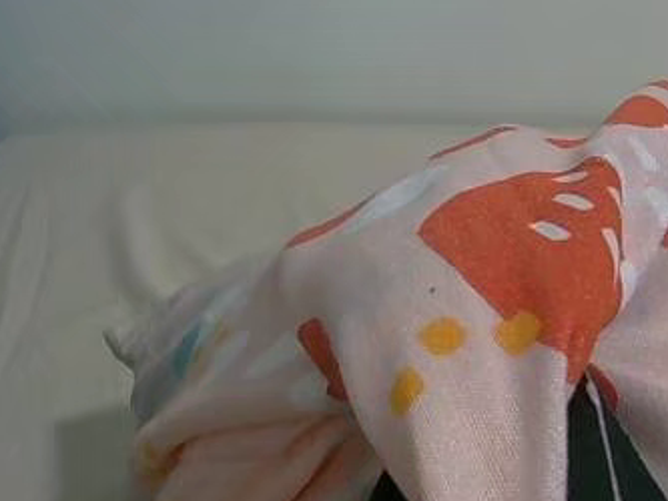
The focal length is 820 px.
Query: Camera distance of point (590,181)?
[A] 37 inches [B] 4 inches [C] 9 inches [D] 18 inches
Result: B
Query: Camera distance of point (464,253)?
[A] 16 inches [B] 8 inches [C] 4 inches
Result: C
Query: Camera distance of point (594,301)?
[A] 2 inches [B] 4 inches
Result: B
Query: Camera distance of point (378,295)?
[A] 4 inches [B] 2 inches
Result: A
Query: Camera distance of point (323,105)?
[A] 19 inches [B] 35 inches
Result: B
Query: Camera distance of point (458,275)?
[A] 1 inch [B] 2 inches [C] 3 inches
Result: C
Query: If you stretched a string from point (3,9) straight to point (378,295), how long would it be?
[A] 52 inches [B] 82 inches [C] 21 inches [D] 33 inches
Result: D
Query: please estimate depth for point (3,9)
[A] 56 inches [B] 33 inches [C] 162 inches [D] 95 inches
Result: B
